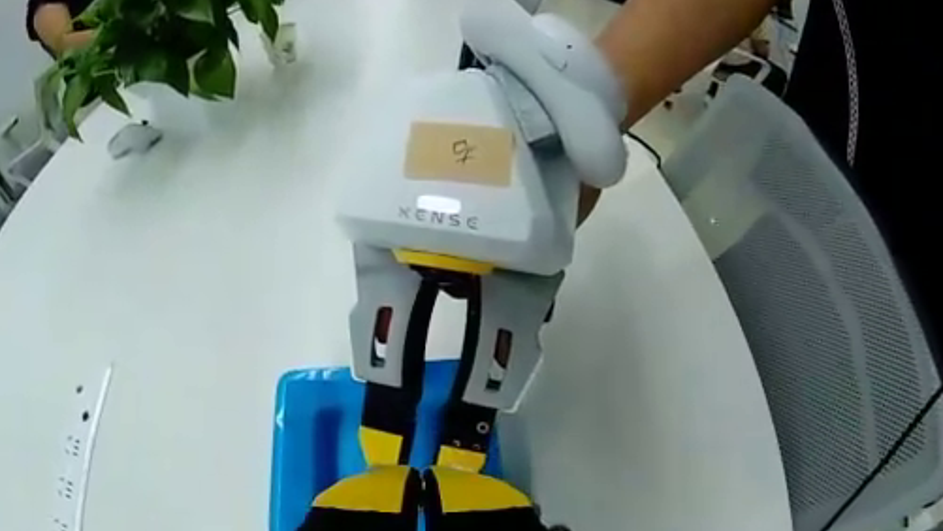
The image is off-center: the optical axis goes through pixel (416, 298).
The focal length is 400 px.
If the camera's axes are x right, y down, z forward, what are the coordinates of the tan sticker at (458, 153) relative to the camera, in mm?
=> (10, -32, 92)
